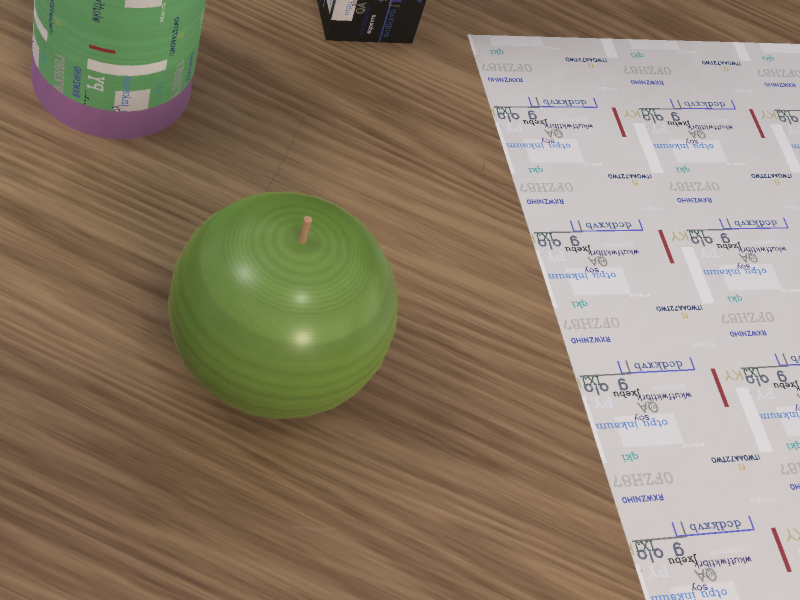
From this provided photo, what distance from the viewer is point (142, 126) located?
0.532 metres

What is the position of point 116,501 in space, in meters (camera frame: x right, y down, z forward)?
(-0.088, 0.063, 0.447)

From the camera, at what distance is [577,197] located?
57.0cm

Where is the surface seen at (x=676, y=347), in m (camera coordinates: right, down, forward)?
(0.103, 0.018, 0.536)

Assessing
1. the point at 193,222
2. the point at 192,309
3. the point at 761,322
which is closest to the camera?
the point at 192,309

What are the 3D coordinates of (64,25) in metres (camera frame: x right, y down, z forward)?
(-0.115, -0.094, 0.495)

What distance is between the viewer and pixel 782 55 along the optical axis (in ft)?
2.144

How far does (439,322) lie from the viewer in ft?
1.698

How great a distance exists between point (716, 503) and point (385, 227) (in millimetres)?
156

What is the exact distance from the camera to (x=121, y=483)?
45.1 cm

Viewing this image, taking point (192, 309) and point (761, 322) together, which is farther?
point (761, 322)

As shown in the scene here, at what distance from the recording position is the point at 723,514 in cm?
49.6

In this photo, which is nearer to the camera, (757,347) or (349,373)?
(349,373)

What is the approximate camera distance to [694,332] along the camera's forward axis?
0.543 metres

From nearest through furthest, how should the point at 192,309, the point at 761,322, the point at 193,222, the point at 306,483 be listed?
the point at 192,309
the point at 306,483
the point at 193,222
the point at 761,322

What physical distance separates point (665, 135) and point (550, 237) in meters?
0.086

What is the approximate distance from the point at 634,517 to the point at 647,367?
64mm

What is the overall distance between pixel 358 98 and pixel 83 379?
173mm

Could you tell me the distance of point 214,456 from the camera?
0.464 meters

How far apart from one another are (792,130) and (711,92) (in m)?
0.039

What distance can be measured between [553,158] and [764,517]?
0.168 m

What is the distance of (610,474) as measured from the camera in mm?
495

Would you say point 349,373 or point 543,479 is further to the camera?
point 543,479
